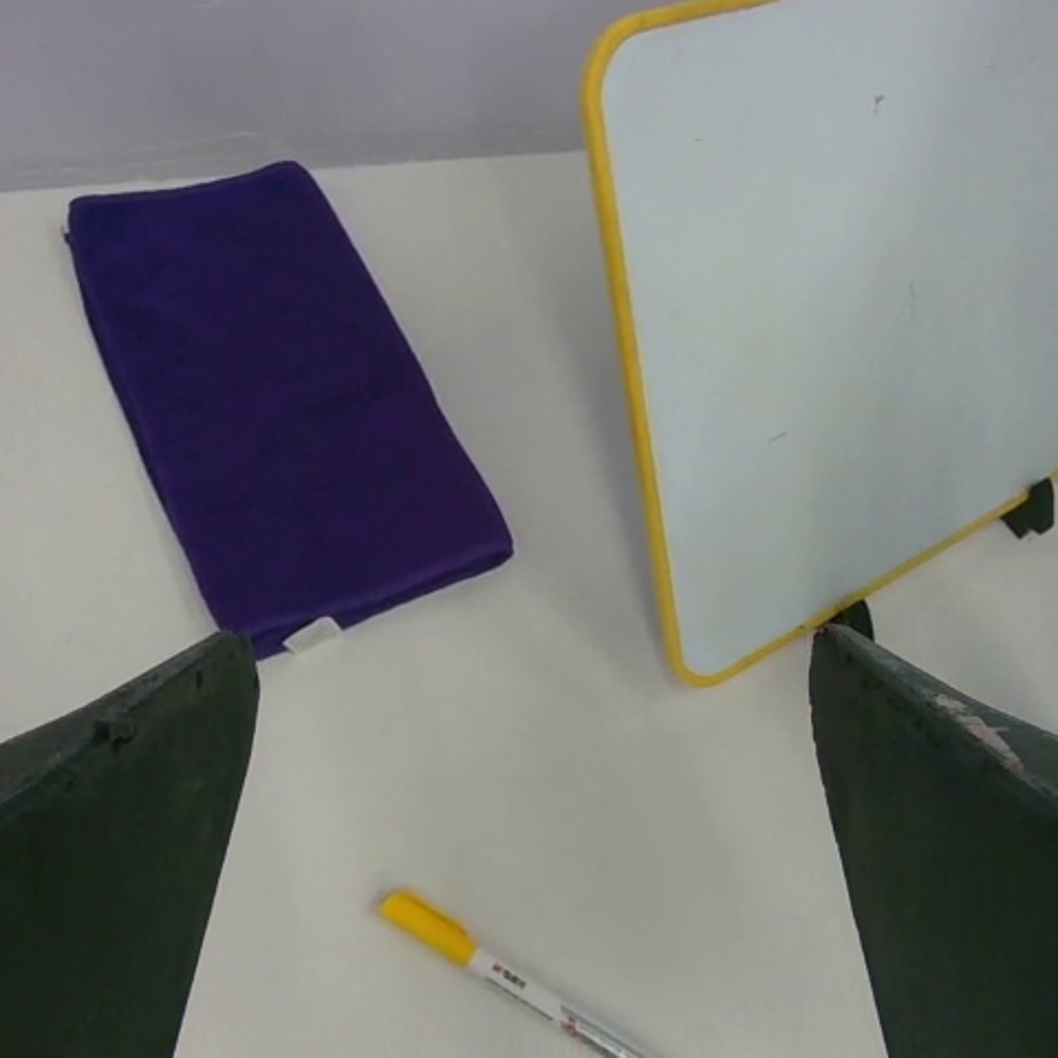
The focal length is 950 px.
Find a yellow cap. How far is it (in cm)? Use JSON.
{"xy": [406, 913], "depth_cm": 38.4}
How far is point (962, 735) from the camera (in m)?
0.099
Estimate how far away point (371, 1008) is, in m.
0.374
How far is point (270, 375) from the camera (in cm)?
50.5
